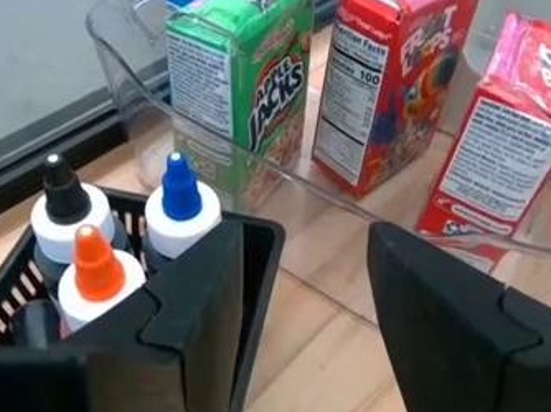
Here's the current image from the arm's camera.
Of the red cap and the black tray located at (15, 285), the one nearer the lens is the red cap.
